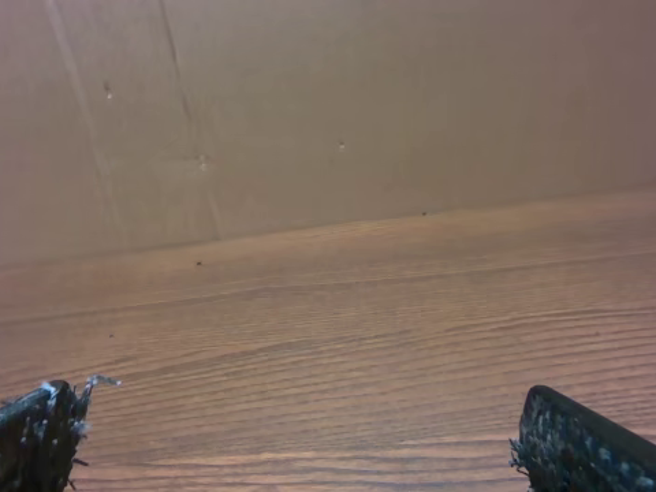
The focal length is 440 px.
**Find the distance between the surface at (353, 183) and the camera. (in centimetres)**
Roughly 61.6 centimetres from the viewpoint.

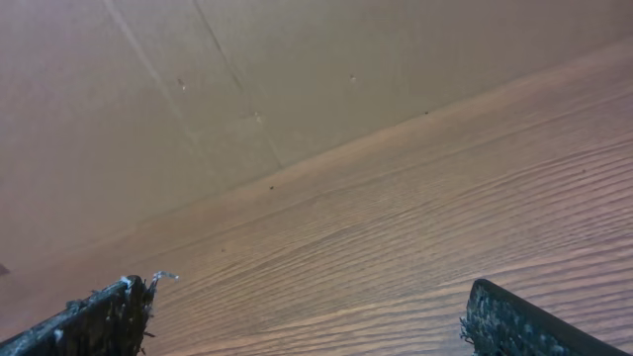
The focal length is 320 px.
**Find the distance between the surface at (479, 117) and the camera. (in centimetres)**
Roughly 49.4 centimetres from the viewpoint.

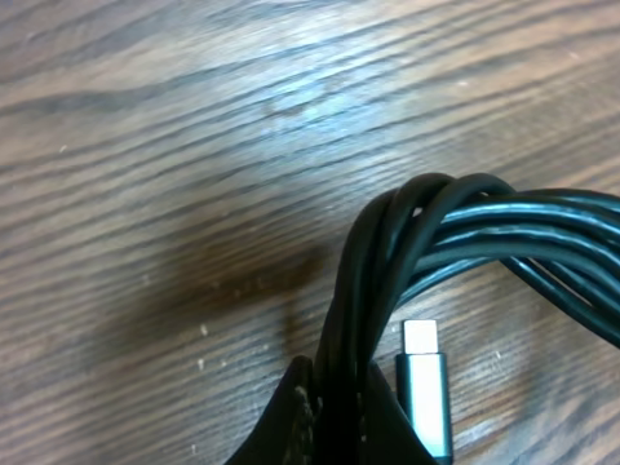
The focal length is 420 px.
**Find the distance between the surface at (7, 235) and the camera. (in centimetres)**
Roughly 12.6 centimetres from the viewpoint.

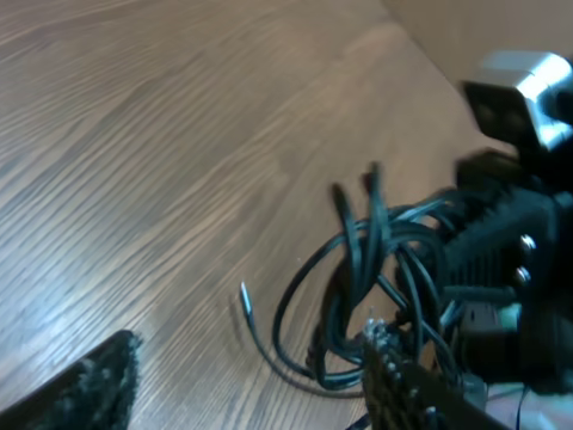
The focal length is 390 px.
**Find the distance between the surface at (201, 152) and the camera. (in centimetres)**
Roughly 42.7 centimetres from the viewpoint.

